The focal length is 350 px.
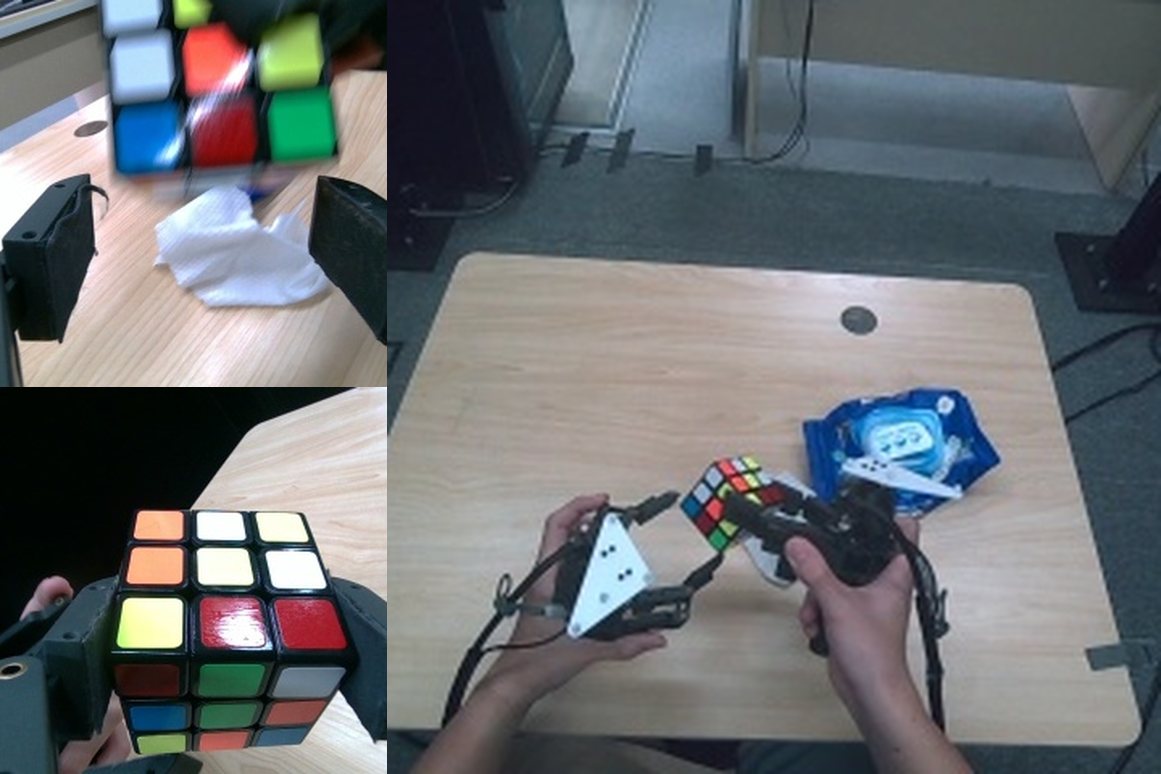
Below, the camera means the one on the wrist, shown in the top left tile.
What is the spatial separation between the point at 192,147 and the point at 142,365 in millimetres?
151

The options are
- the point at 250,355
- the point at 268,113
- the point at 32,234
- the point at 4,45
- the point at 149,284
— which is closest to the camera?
the point at 32,234

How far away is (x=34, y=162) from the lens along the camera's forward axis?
432 mm

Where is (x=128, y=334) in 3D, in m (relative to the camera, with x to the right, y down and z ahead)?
(-0.041, 0.087, 0.213)

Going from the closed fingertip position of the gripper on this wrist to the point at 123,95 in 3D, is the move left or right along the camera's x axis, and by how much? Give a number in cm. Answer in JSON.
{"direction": "left", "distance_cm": 2.1}

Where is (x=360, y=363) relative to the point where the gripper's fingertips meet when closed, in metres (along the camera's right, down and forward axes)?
(0.082, 0.083, 0.068)

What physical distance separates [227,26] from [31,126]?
1888mm

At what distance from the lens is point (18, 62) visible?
1.472 meters

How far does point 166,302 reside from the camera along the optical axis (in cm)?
22.8

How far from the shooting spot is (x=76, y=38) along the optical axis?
164.6 cm

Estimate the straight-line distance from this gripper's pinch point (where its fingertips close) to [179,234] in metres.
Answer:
0.129

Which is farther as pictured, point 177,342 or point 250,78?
point 177,342

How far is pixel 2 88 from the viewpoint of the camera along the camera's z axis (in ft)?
4.764

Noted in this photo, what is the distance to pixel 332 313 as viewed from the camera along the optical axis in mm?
204

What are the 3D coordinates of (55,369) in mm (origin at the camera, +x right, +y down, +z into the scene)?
(-82, 105, 201)

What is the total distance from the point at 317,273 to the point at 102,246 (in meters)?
0.163

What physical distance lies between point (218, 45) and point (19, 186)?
0.357 meters

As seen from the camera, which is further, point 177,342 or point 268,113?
point 177,342

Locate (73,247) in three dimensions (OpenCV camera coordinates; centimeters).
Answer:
(-3.0, 1.3, 8.5)

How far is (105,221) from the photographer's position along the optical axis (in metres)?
0.309

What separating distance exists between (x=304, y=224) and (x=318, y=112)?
17.1 cm

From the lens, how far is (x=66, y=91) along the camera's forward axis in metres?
1.689

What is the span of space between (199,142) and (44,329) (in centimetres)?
6.0

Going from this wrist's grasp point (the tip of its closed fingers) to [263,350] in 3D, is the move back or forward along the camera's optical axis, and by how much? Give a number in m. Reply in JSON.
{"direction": "forward", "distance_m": 0.081}

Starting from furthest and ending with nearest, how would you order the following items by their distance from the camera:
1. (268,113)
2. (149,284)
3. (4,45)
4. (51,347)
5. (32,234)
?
(4,45), (149,284), (51,347), (268,113), (32,234)

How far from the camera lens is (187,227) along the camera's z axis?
0.236 meters

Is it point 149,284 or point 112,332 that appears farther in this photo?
point 149,284
